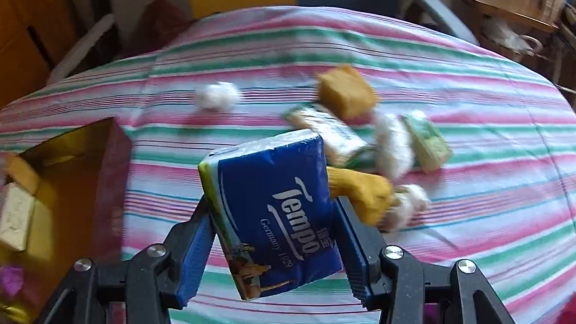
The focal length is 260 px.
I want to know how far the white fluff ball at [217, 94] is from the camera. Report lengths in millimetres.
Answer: 338 millimetres
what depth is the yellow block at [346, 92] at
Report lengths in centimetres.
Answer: 32.0 centimetres
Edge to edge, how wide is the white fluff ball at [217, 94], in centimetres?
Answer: 4.2 centimetres
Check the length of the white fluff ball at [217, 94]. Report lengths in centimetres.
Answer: 6.7 centimetres
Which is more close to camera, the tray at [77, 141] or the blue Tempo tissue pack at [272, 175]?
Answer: the blue Tempo tissue pack
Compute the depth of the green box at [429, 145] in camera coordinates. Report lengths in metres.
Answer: 0.259 metres
